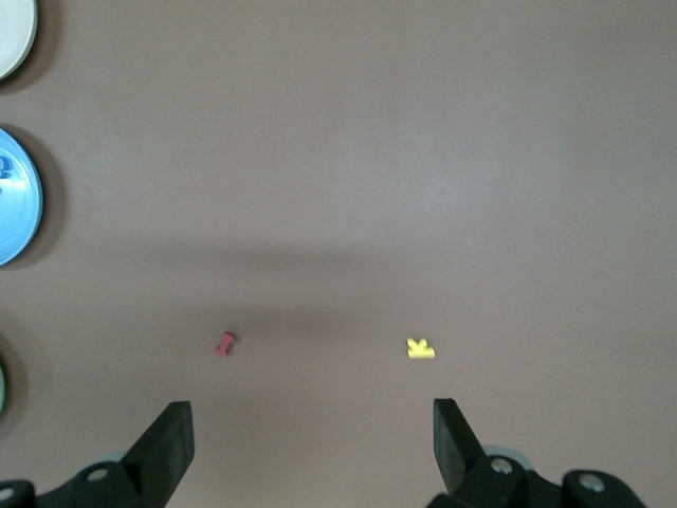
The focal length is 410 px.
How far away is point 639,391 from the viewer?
0.516 meters

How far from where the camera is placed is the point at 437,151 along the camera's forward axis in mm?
502

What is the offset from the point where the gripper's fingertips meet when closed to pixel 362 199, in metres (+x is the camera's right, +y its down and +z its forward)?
(0.038, -0.130, 0.351)

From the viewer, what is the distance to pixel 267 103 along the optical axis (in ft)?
1.673

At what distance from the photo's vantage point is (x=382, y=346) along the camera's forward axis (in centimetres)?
53.3

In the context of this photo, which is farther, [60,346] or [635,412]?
[60,346]

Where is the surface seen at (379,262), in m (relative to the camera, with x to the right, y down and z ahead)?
(0.049, 0.009, 0.522)

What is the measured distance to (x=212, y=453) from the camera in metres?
0.567

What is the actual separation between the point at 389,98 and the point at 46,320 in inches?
21.68

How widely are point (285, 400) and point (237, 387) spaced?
6.7cm

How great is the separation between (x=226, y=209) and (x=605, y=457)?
23.22 inches

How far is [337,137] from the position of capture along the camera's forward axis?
0.508 meters

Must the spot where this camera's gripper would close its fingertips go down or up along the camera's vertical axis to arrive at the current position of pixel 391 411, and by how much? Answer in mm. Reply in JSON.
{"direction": "down", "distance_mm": 147}

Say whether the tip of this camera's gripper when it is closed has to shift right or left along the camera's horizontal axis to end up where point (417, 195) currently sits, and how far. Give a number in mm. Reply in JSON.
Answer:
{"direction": "right", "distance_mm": 106}

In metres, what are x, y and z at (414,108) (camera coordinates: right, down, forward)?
(0.090, -0.180, 0.498)

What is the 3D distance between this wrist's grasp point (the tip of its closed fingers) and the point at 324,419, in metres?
0.418

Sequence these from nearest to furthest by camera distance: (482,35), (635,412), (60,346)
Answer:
(482,35), (635,412), (60,346)

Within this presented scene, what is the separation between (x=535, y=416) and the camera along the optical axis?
52.9 cm

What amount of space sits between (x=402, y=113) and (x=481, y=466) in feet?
1.501

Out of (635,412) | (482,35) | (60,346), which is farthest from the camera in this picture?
(60,346)

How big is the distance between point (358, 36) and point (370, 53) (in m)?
0.025

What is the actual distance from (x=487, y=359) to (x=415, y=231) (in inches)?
7.48

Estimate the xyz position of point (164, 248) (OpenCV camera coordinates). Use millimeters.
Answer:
(-233, -10, 539)

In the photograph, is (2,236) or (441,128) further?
(2,236)

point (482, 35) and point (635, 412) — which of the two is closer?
point (482, 35)

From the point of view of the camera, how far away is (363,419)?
0.546 m

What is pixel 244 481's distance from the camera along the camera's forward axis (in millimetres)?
568
